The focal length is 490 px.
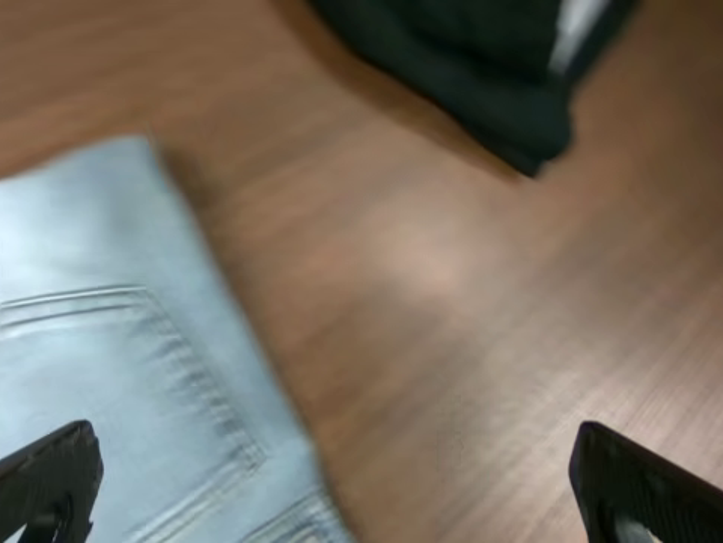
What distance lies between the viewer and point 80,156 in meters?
0.253

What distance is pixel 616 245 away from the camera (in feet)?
1.267

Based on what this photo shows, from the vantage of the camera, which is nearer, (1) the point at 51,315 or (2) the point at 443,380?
(1) the point at 51,315

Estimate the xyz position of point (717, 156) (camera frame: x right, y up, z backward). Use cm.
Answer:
(32.5, 10.5, -45.7)

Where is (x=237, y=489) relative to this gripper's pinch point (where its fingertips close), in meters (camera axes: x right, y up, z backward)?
(-0.058, -0.077, -0.150)

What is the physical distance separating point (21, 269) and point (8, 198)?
36 mm

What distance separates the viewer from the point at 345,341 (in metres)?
0.286

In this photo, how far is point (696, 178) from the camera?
1.440 feet

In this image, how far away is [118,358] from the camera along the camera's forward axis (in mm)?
238

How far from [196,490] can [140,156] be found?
0.589 ft

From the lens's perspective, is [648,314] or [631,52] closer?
[648,314]

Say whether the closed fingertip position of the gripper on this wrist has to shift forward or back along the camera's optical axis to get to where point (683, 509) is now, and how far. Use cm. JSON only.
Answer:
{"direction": "back", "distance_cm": 2.7}

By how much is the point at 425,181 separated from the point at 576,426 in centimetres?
19.2

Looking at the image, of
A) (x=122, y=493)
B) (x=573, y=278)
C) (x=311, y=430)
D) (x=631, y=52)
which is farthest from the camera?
(x=631, y=52)

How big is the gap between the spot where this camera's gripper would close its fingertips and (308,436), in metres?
0.181

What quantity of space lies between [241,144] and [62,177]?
9.8 centimetres

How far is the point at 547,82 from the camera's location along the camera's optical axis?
338 mm

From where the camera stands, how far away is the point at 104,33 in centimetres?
27.5

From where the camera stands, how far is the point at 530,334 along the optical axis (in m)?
0.336

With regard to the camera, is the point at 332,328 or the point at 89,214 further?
the point at 332,328

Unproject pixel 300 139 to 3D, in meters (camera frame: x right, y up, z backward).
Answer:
(-0.039, 0.083, -0.306)

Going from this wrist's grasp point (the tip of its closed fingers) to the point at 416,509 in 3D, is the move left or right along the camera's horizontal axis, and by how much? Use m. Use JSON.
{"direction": "right", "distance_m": 0.036}

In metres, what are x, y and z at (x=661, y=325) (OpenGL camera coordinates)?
(0.229, -0.041, -0.381)

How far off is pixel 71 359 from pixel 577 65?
0.376 m

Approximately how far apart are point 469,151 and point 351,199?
103 mm

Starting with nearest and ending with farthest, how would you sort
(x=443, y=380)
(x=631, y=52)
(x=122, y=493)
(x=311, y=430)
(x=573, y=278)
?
1. (x=122, y=493)
2. (x=311, y=430)
3. (x=443, y=380)
4. (x=573, y=278)
5. (x=631, y=52)

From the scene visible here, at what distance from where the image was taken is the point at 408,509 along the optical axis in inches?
10.88
